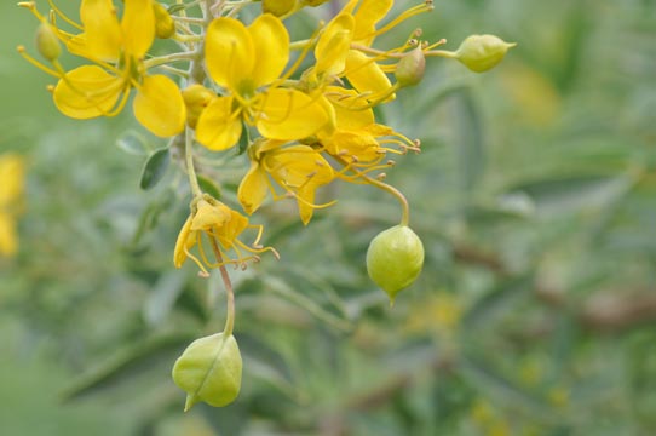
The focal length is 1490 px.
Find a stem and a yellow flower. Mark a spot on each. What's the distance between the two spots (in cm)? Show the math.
Stem: pixel (228, 291), depth ≈ 24.3 cm
Yellow flower: pixel (253, 85), depth ≈ 24.3 cm
Gap across the image ≈ 3.4 cm
Depth gap = 24.3 − 24.3 = 0.0 cm
Distance = √(gap across the image² + depth gap²) = √(3.4² + 0.0²) = 3.4 cm
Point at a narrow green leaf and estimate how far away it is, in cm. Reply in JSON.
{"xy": [127, 365], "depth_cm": 33.9}
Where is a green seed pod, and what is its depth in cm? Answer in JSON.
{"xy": [395, 259], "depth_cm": 24.4}
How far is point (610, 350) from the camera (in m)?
0.463
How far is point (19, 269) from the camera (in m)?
0.424
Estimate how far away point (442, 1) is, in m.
0.462
